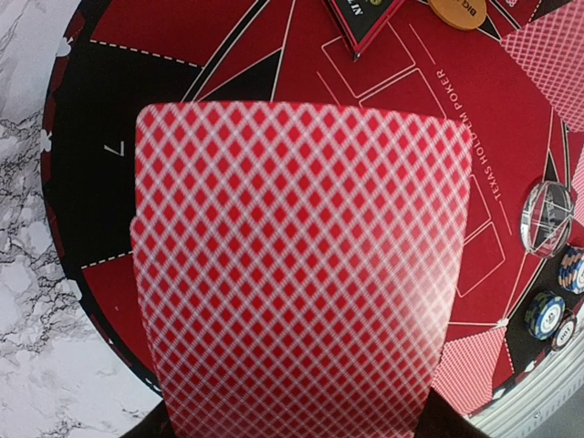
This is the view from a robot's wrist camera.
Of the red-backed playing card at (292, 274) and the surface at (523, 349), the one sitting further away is the surface at (523, 349).
